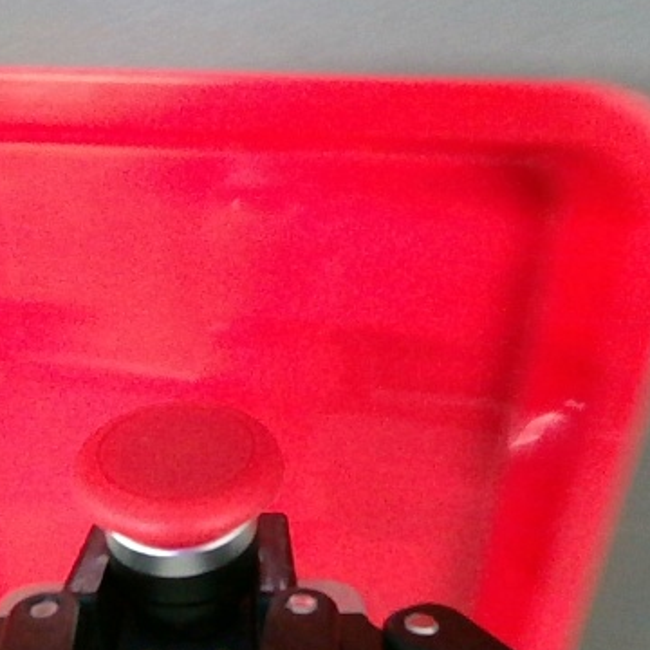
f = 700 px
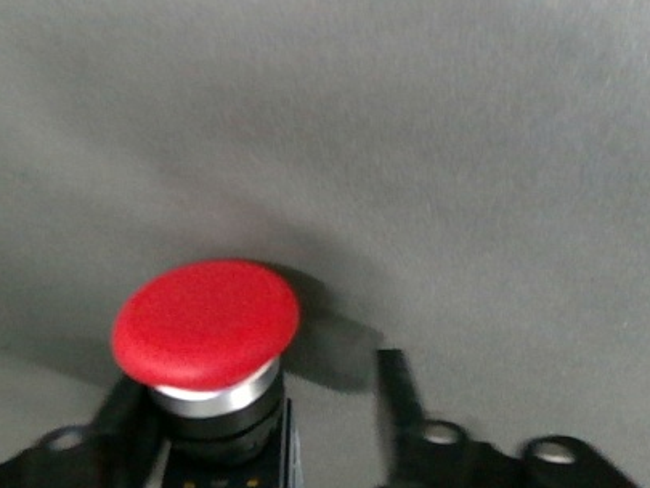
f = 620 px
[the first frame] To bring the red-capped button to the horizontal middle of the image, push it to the right.
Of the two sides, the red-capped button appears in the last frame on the left.
